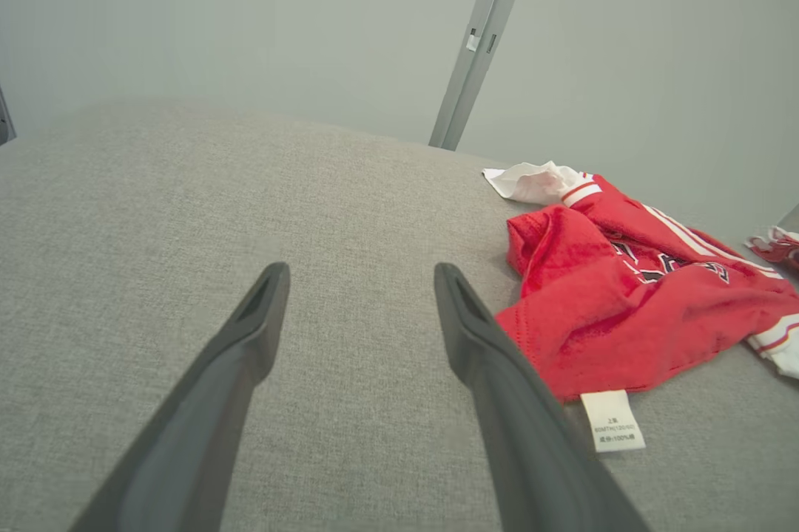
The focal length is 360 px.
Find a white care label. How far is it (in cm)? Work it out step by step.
Pixel: (615, 429)
Endpoints: (591, 427), (633, 415)
Size in pixels = sqrt((633 - 591)**2 + (427 - 415)**2) = 44 px
True size ~ 2.5 cm
Depth = focal length * true size / size in pixels = 360 * 2.5 / 44 = 20.5 cm
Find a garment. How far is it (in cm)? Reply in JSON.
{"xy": [644, 298], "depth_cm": 23.1}
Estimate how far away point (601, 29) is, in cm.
68.9
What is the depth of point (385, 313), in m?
0.23
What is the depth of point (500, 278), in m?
0.28
